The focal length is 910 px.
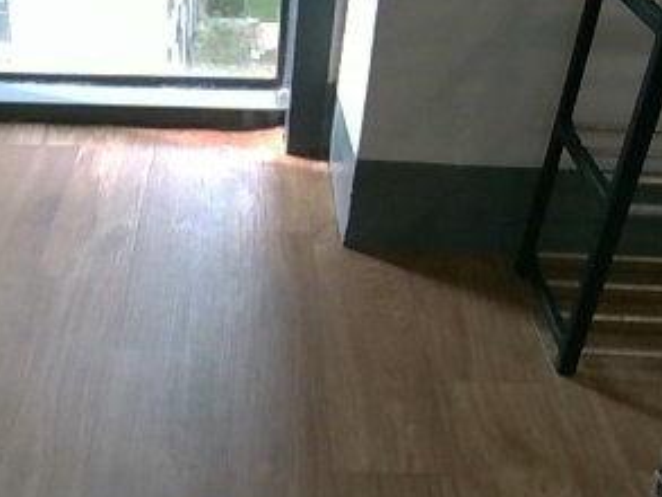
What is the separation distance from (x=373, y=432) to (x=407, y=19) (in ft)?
1.431

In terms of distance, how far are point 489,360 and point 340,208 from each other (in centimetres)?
32.3

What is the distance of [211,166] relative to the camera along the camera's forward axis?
4.243 ft

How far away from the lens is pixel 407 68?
39.77 inches

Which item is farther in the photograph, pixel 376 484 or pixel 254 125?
pixel 254 125

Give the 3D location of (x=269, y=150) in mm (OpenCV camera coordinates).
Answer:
(-93, -145, 1348)

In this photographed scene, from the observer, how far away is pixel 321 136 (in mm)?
1307

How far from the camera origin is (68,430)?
0.795 metres

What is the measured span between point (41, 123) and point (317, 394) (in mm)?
777

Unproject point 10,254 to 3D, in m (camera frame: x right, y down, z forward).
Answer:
(-0.389, 0.006, 1.053)

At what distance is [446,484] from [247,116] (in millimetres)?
784

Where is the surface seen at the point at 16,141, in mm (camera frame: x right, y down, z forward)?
(-482, -166, 1342)

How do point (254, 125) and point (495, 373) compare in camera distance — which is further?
point (254, 125)

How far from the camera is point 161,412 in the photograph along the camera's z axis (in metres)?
0.827

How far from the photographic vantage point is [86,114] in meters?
1.402

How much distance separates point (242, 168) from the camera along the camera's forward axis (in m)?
1.290

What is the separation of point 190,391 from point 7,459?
0.603 ft

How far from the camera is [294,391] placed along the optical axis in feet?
2.844

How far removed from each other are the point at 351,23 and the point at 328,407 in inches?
20.27

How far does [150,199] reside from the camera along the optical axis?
119.6cm
